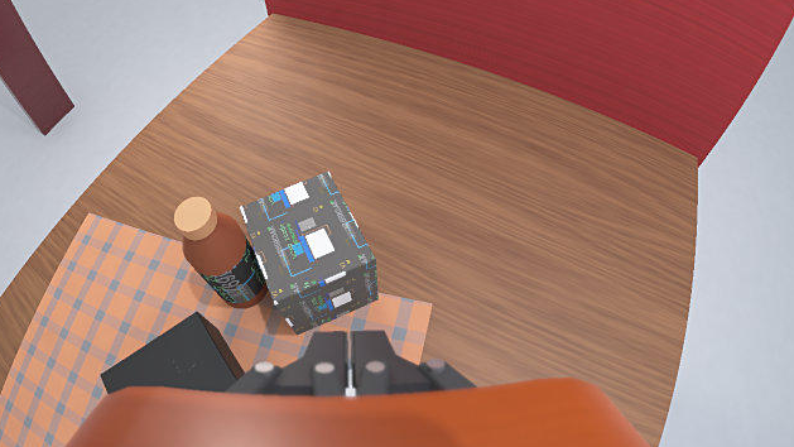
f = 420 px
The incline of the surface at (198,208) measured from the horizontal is 0°.
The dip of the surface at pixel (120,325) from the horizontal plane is 0°.
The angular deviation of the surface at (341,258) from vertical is 90°.
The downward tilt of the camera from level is 59°.
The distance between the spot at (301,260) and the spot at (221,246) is 6 centimetres.
